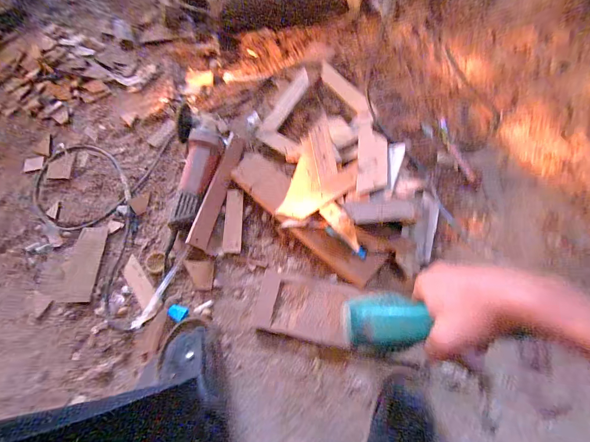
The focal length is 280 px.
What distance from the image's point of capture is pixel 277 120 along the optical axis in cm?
67.4

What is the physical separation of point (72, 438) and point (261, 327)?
0.280 m

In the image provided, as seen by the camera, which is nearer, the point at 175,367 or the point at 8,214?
the point at 175,367

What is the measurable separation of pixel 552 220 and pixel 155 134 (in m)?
0.896

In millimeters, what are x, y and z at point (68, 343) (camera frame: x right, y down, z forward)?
(-409, 222, 503)

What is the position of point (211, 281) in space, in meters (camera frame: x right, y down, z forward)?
(-0.159, 0.116, 0.528)

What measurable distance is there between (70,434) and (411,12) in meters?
1.073

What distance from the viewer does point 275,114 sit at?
0.681 m

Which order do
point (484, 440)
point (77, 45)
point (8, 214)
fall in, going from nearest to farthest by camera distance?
1. point (484, 440)
2. point (8, 214)
3. point (77, 45)

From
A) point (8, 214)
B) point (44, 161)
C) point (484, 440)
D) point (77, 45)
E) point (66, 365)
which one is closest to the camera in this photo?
point (484, 440)

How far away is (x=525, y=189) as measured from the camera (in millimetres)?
599

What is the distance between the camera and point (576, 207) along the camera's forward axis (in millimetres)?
580

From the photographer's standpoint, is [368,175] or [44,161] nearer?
[368,175]

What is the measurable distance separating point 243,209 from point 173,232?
142 millimetres

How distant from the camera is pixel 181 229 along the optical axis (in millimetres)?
540

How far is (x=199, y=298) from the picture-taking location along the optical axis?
0.519m

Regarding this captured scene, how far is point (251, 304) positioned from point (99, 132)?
0.551m

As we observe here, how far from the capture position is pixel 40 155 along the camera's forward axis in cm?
65.3

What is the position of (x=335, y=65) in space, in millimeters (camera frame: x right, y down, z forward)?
(105, -406, 730)

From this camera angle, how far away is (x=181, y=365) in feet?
1.441

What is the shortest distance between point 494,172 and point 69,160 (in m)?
0.961

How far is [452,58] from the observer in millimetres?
747

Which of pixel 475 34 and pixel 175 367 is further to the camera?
pixel 475 34
